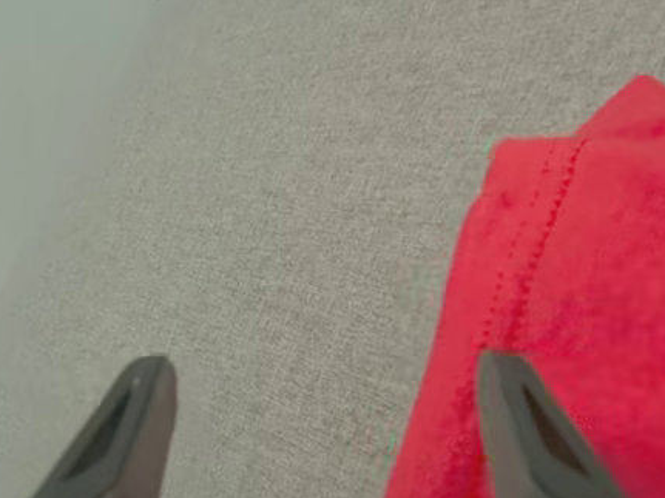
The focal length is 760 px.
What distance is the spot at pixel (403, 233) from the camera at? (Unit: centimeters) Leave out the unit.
22.7
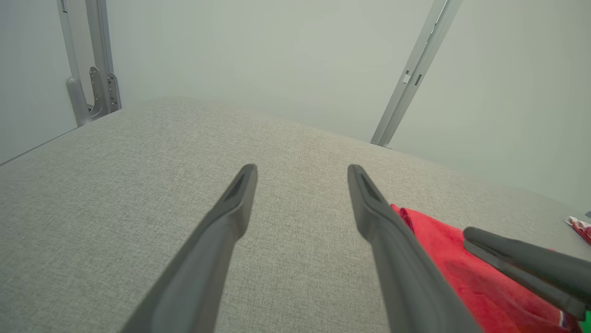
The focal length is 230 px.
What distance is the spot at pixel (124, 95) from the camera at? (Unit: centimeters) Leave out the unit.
76.2
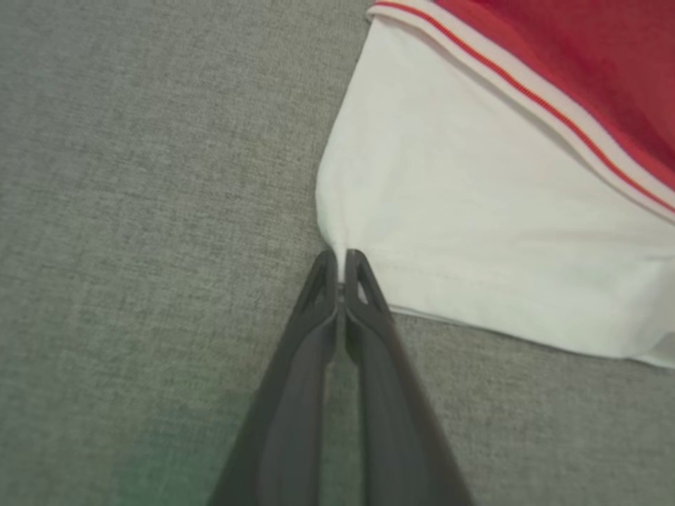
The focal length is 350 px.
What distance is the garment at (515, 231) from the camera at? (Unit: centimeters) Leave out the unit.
11.2
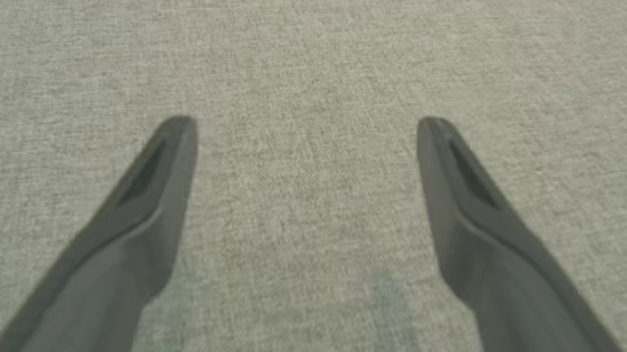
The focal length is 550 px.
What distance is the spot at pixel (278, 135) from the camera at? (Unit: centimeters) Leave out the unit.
15.5
